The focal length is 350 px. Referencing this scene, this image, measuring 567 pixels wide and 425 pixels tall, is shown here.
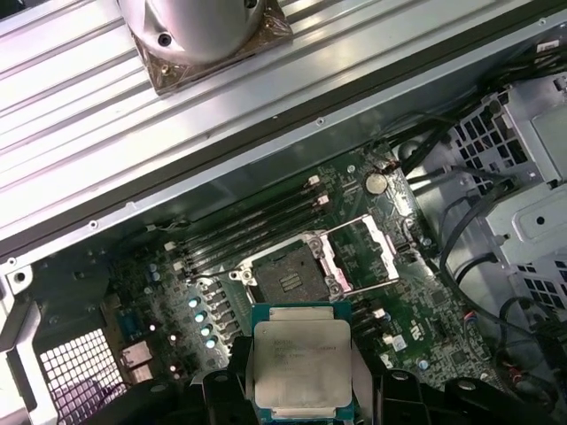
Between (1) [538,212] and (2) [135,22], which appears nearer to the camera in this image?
(1) [538,212]

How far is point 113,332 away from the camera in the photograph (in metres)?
0.312

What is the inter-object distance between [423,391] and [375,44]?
1.170 feet

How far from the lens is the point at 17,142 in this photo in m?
0.368

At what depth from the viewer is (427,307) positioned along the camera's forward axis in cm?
33.2

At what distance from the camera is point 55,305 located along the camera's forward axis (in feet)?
0.746

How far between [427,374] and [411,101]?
24.8 centimetres

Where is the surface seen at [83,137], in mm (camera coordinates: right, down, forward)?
(-211, -84, 373)

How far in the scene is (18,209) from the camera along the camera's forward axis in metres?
0.363

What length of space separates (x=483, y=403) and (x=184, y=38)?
0.356 m

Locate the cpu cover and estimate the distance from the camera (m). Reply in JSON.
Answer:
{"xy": [368, 252], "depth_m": 0.336}

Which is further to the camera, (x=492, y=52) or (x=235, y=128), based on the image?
(x=235, y=128)

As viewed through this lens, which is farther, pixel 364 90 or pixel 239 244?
pixel 239 244

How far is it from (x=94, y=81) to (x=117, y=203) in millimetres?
256

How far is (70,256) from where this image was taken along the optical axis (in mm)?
249

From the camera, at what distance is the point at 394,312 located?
0.332 meters

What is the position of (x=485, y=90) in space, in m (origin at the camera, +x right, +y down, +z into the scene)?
(0.172, -0.106, 0.293)

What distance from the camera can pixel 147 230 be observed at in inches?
11.67
